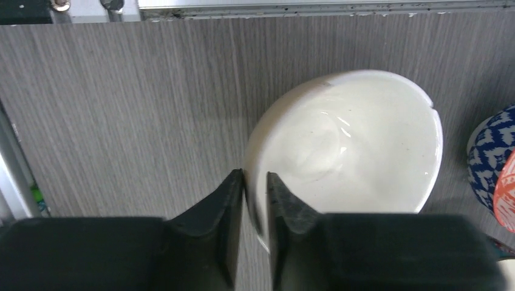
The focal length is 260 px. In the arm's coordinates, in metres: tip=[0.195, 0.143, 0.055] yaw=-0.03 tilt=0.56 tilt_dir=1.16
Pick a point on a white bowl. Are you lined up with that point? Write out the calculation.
White bowl: at (345, 136)
Spot straight below the gripper: (253, 178)
Error right in the picture ≈ 0.068 m
Error up in the picture ≈ 0.014 m
Picture right, in the arm's axes = (cos(yaw), sin(yaw)) = (cos(-0.03), sin(-0.03)) = (1.000, -0.030)
Picture up, in the arm's axes = (-sin(yaw), cos(yaw)) = (0.030, 1.000)
Move = error right * picture right + error up * picture up = 0.068 * (1.000, -0.030) + 0.014 * (0.030, 1.000) = (0.068, 0.012) m
Goal = tip + move = (0.195, 0.143) + (0.068, 0.012) = (0.263, 0.155) m
Length of the move = sqrt(0.068^2 + 0.012^2) = 0.069 m
Lined up (within 0.02 m)? 0.069 >= 0.02, so no
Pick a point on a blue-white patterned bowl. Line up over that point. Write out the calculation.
Blue-white patterned bowl: at (491, 145)
Spot straight below the gripper: (253, 178)
Error right in the picture ≈ 0.174 m
Error up in the picture ≈ 0.004 m
Picture right, in the arm's axes = (cos(yaw), sin(yaw)) = (cos(-0.03), sin(-0.03)) = (1.000, -0.030)
Picture up, in the arm's axes = (-sin(yaw), cos(yaw)) = (0.030, 1.000)
Move = error right * picture right + error up * picture up = 0.174 * (1.000, -0.030) + 0.004 * (0.030, 1.000) = (0.174, -0.001) m
Goal = tip + move = (0.195, 0.143) + (0.174, -0.001) = (0.369, 0.142) m
Length of the move = sqrt(0.174^2 + (-0.001)^2) = 0.174 m
Lined up before moving (within 0.02 m)? 0.174 >= 0.02, so no
